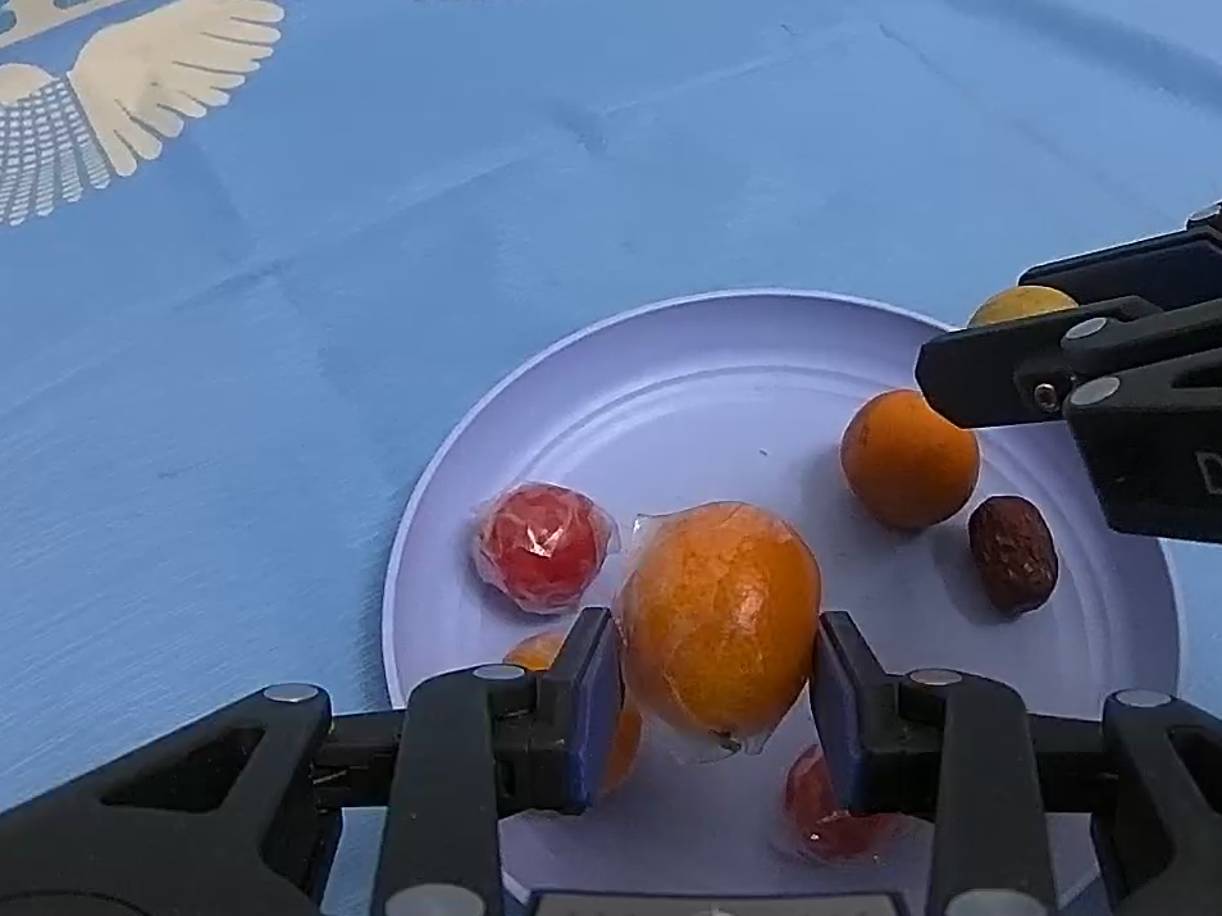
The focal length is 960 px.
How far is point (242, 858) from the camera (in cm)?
6.1
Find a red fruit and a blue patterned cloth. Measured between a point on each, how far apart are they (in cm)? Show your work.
Red fruit: at (546, 537), depth: about 23.1 cm
Blue patterned cloth: at (169, 282), depth: about 32.4 cm
Gap in the image plane: about 18.8 cm
Depth gap = 32.4 - 23.1 = 9.3 cm
Distance = sqrt(gap in the image plane^2 + depth gap^2) = sqrt(18.8^2 + 9.3^2) = 21.0 cm
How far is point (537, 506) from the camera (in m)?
0.235
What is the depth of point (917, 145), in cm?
39.7
